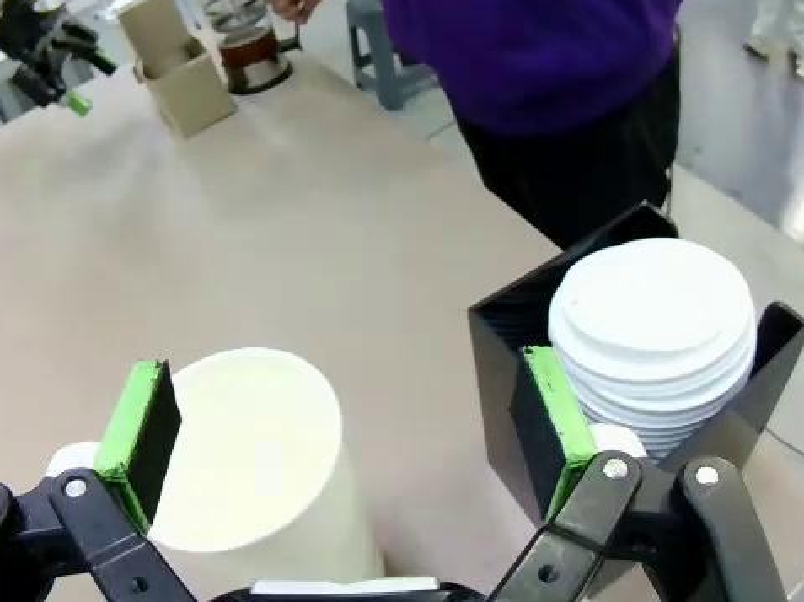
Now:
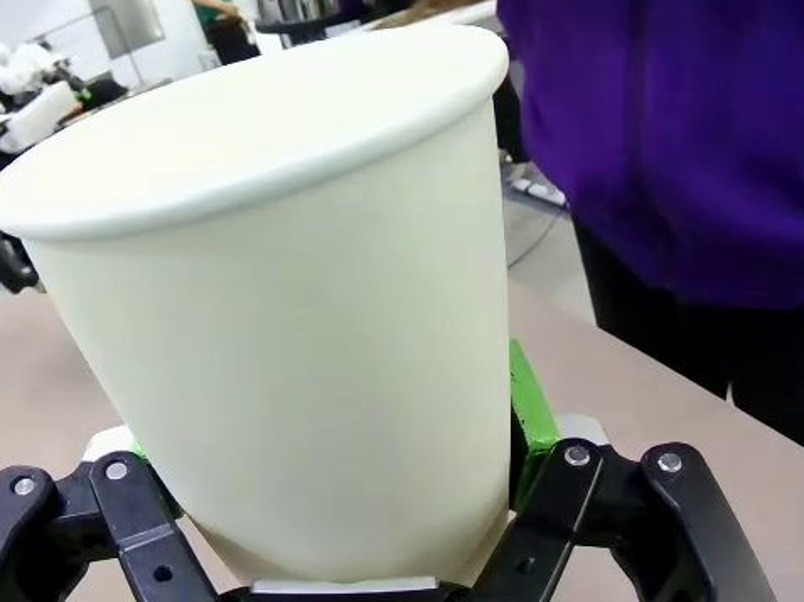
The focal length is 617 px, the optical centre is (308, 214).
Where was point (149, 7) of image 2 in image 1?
out of view
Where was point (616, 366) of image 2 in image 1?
[427, 161]
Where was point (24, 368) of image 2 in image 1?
[41, 169]
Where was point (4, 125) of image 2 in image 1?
out of view
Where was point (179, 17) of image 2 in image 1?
out of view
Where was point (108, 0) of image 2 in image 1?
out of view
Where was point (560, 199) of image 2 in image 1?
hidden
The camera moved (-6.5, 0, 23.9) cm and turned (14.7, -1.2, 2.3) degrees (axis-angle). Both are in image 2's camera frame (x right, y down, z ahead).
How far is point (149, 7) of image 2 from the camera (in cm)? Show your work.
Same point in image 1: out of view, so can't triangulate
Depth ≈ 596.8 cm
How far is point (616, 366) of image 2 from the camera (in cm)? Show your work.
Same point in image 1: (427, 161)
Lens distortion: too large to triangulate
Depth ≈ 34.8 cm
